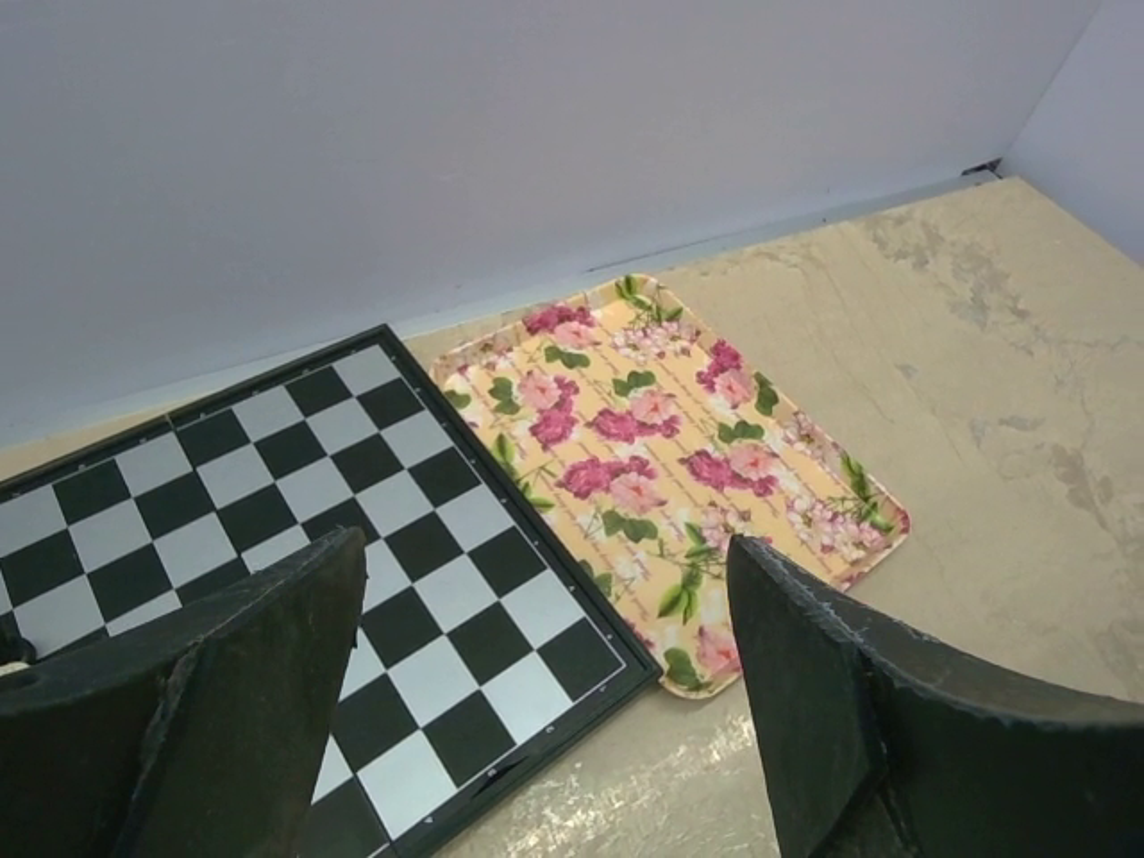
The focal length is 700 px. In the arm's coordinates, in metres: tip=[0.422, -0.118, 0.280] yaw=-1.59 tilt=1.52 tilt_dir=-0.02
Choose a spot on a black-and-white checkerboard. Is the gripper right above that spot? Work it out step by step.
Black-and-white checkerboard: at (490, 656)
Going straight down, the gripper lands at: (532, 805)
Offset right in the picture ≈ -0.025 m
Offset up in the picture ≈ 0.069 m
Picture right, in the arm's axes = (cos(yaw), sin(yaw)) = (cos(-1.59), sin(-1.59)) = (-0.019, -1.000)
Picture up, in the arm's axes = (-sin(yaw), cos(yaw)) = (1.000, -0.019)
Move = offset right × picture right + offset up × picture up = -0.025 × (-0.019, -1.000) + 0.069 × (1.000, -0.019) = (0.069, 0.024) m
Target = tip + move = (0.422, -0.118) + (0.069, 0.024) = (0.491, -0.094) m
Distance to move = √(0.069² + 0.024²) = 0.073 m
Lined up (within 0.02 m)? 0.073 ≥ 0.02, so no
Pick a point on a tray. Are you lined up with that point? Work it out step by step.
Tray: at (653, 447)
Going straight down, the gripper lands at: (532, 805)
Offset right in the picture ≈ 0.076 m
Offset up in the picture ≈ 0.225 m
Picture right, in the arm's axes = (cos(yaw), sin(yaw)) = (cos(-1.59), sin(-1.59)) = (-0.019, -1.000)
Picture up, in the arm's axes = (-sin(yaw), cos(yaw)) = (1.000, -0.019)
Move = offset right × picture right + offset up × picture up = 0.076 × (-0.019, -1.000) + 0.225 × (1.000, -0.019) = (0.224, -0.080) m
Target = tip + move = (0.422, -0.118) + (0.224, -0.080) = (0.646, -0.198) m
Distance to move = √(0.224² + (-0.080)²) = 0.238 m
Lined up (within 0.02 m)? 0.238 ≥ 0.02, so no
